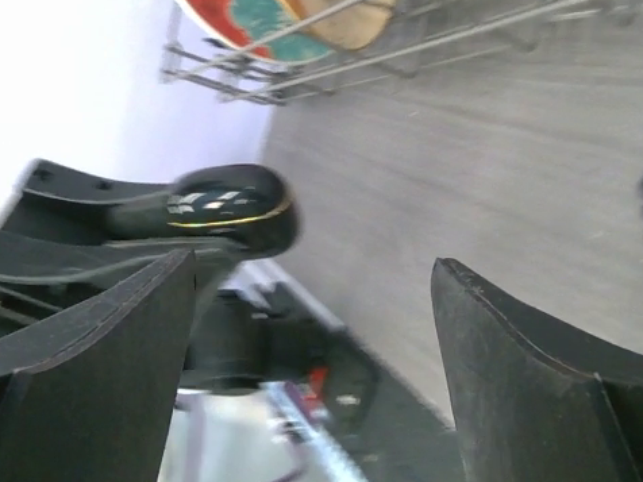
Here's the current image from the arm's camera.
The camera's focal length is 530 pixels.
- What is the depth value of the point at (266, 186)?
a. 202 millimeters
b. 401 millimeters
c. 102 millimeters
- a.
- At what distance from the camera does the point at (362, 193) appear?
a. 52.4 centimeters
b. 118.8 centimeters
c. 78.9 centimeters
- a.
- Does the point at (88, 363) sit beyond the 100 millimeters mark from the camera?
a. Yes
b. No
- b.
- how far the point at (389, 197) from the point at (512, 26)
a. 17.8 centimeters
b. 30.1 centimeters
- a.
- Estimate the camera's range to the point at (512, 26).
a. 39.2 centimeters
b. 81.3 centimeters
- a.
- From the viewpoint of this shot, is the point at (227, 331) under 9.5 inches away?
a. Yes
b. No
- b.
